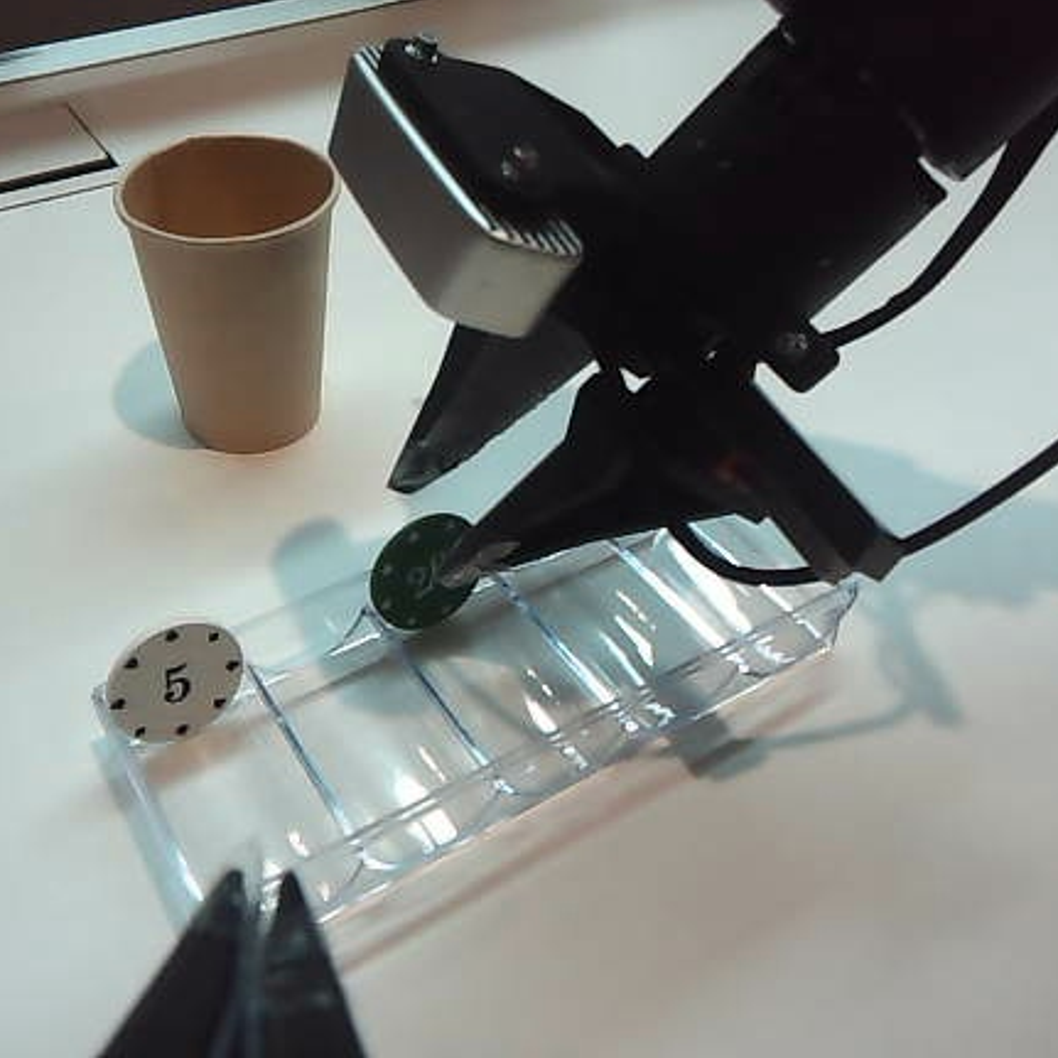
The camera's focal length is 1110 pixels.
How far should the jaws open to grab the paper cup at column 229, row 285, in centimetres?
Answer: 5.9 centimetres
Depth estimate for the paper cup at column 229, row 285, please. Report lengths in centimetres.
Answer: 34.9 centimetres
